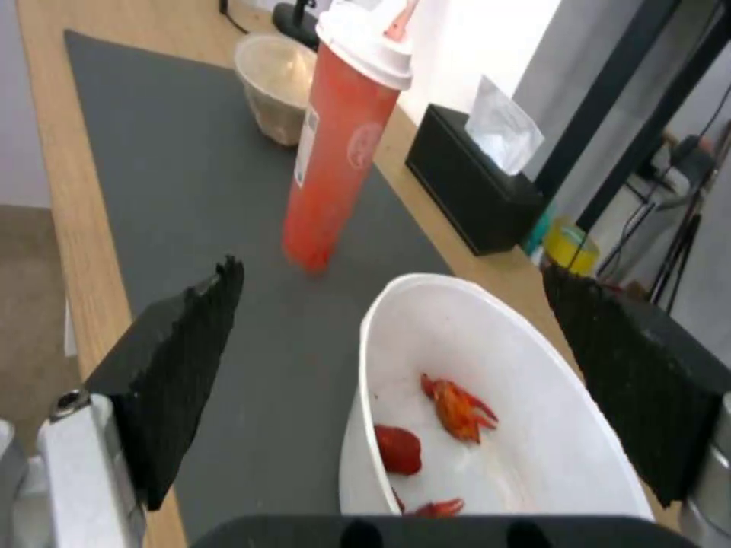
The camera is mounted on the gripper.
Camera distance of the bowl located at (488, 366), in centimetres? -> 35.4
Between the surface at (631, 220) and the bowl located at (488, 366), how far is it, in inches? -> 60.5
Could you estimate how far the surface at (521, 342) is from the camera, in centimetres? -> 34.1
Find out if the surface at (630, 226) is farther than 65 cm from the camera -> Yes.
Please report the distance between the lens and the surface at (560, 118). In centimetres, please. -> 83.5
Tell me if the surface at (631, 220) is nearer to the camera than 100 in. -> Yes.
